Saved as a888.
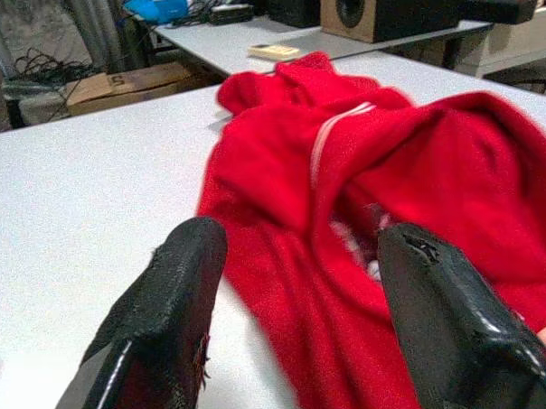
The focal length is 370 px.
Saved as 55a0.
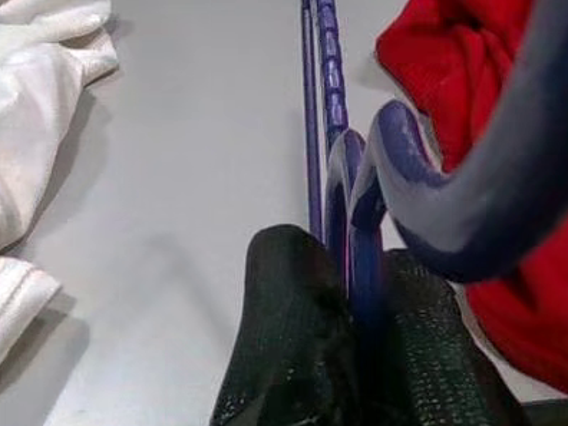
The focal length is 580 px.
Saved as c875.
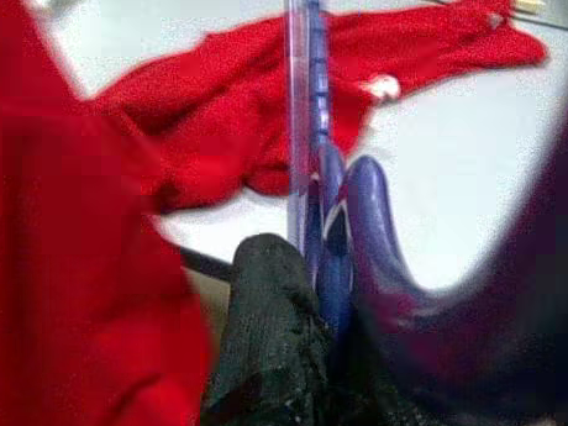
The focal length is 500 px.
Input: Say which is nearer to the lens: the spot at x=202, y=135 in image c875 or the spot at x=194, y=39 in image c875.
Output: The spot at x=202, y=135 in image c875
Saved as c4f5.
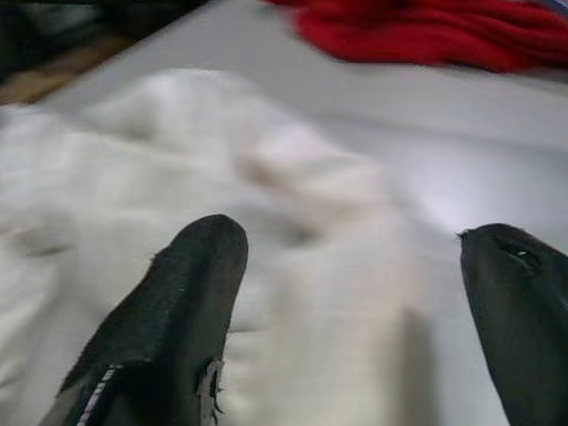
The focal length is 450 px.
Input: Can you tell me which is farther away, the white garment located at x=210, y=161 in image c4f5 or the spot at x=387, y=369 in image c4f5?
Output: The white garment located at x=210, y=161 in image c4f5
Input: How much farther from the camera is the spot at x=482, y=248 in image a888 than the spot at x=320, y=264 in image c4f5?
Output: 55 mm
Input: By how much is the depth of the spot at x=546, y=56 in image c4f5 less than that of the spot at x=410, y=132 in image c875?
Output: 139 mm
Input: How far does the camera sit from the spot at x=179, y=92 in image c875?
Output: 355 mm
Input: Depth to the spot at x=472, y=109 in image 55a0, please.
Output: 284 mm
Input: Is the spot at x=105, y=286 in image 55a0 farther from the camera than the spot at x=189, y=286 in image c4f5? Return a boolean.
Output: True
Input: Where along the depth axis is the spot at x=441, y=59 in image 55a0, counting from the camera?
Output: 340 mm
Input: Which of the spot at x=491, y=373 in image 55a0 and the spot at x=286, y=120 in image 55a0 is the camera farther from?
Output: The spot at x=286, y=120 in image 55a0
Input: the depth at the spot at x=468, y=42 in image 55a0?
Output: 327 mm
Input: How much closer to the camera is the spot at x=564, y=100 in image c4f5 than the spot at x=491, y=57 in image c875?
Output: 289 mm
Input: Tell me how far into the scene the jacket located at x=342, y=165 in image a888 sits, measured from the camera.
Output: 234 mm
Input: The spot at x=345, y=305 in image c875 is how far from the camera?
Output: 78 mm
